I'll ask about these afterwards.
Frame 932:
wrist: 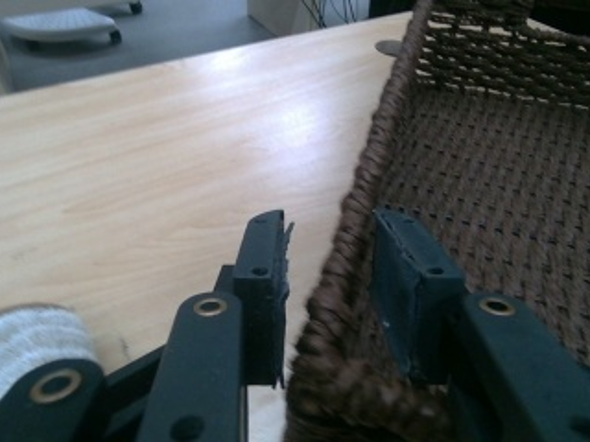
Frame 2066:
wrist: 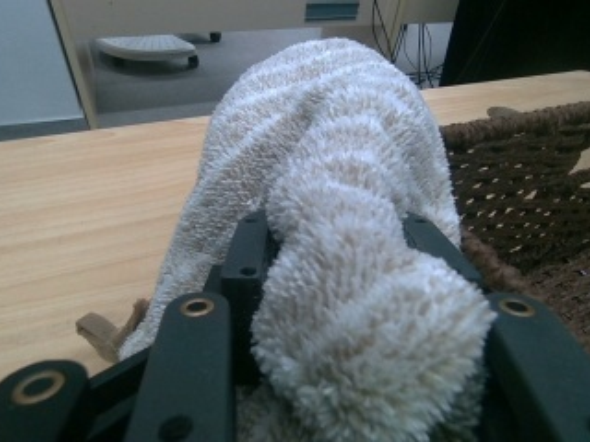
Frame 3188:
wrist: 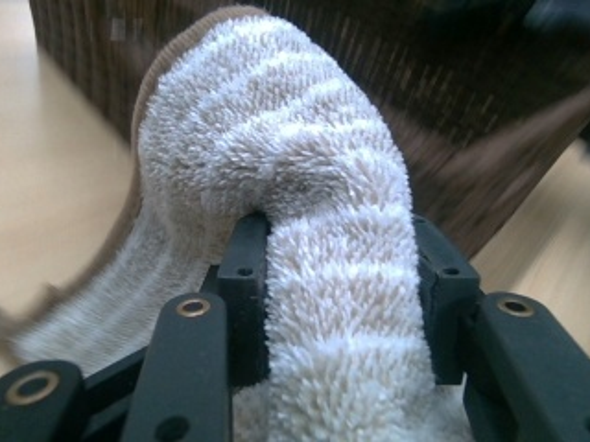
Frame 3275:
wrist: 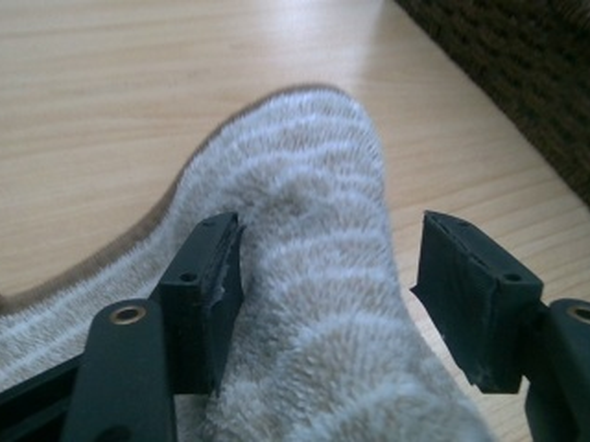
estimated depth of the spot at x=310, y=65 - 26 centimetres.
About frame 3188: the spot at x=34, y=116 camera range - 28 centimetres.
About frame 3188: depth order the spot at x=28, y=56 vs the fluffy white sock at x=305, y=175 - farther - The spot at x=28, y=56.
